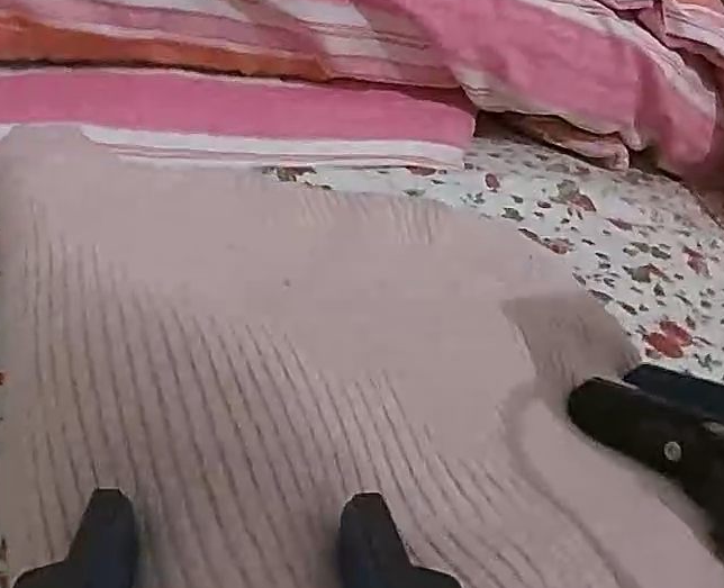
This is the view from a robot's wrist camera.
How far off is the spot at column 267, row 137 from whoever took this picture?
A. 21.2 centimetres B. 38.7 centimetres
B
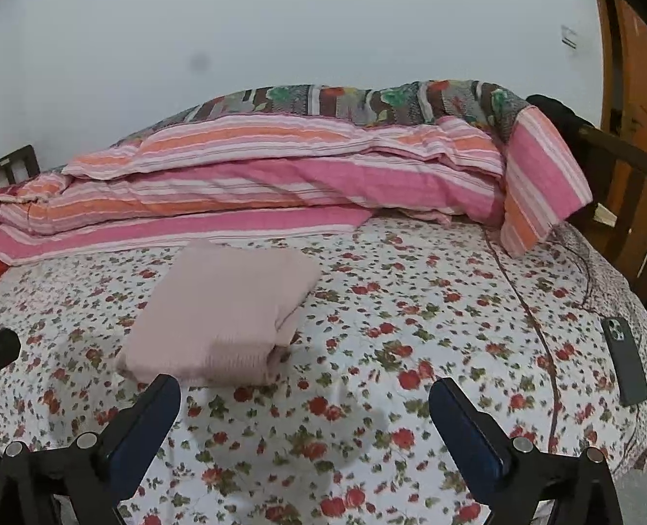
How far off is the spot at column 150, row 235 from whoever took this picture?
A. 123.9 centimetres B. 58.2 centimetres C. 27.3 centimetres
B
